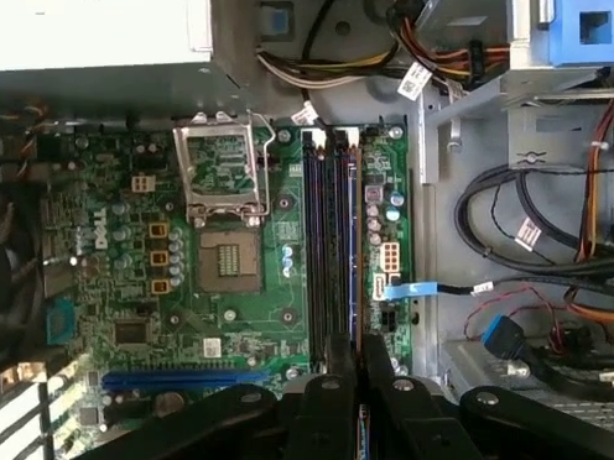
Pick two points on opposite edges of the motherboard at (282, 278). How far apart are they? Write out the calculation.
Physical span ≈ 23.2 cm
Opposite edges: (54, 296), (411, 269)
Span in the image = √((411 - 54)² + (296 - 269)²) = 358 px
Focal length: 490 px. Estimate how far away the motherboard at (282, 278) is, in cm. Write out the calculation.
Depth = focal length × physical span / span in the image = 490 × 23.2 / 358 = 31.8 cm
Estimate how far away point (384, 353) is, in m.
0.145
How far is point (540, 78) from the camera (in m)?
0.187
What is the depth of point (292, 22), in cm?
32.4
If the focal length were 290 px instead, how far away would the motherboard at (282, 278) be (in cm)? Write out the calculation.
Depth = focal length × physical span / span in the image = 290 × 23.2 / 358 = 18.8 cm
